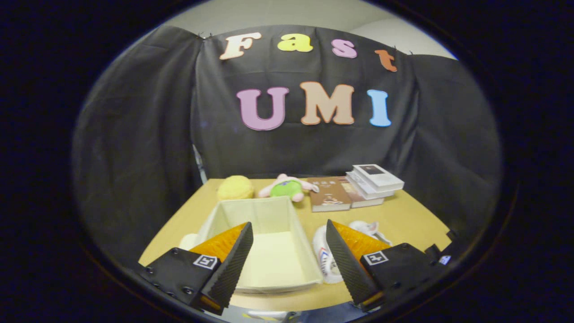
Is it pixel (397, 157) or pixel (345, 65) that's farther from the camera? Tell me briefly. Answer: Of pixel (397, 157) and pixel (345, 65), the one with the larger depth is pixel (397, 157).
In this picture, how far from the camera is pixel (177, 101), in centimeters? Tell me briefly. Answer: In this image, the depth of pixel (177, 101) is roughly 60.5 cm.
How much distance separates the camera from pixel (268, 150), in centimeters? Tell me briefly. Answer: Pixel (268, 150) appears at a camera distance of 91.6 cm.
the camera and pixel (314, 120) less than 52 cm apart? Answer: no
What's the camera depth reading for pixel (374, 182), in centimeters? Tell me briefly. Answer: Measured from the camera, pixel (374, 182) is 55.0 cm away.
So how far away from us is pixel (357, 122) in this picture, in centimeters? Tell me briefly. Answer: The camera is separated from pixel (357, 122) by 84.8 cm.
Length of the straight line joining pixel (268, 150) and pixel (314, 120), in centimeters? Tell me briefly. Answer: The distance separating pixel (268, 150) and pixel (314, 120) is roughly 35.9 cm.
